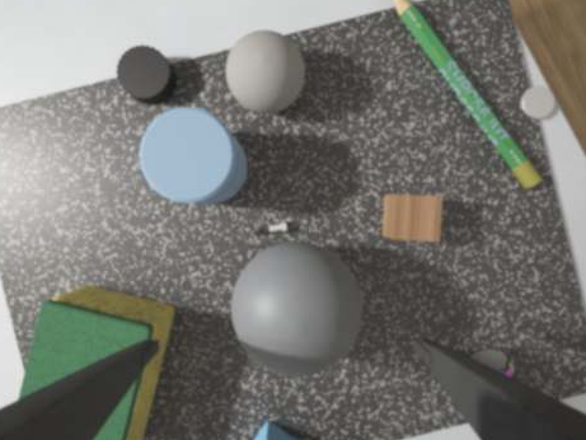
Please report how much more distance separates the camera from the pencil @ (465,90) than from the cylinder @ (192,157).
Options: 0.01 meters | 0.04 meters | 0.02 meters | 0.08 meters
0.04 meters

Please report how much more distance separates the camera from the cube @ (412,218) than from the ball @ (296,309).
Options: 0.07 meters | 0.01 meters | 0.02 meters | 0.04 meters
0.04 meters

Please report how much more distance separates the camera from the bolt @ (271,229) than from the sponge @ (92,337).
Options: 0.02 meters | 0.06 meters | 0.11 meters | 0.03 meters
0.03 meters

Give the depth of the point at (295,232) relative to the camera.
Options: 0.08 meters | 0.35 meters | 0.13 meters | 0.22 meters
0.22 meters

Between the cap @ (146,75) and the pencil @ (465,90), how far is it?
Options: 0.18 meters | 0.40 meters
0.18 meters

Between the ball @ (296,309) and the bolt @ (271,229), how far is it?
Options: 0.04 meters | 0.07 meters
0.07 meters

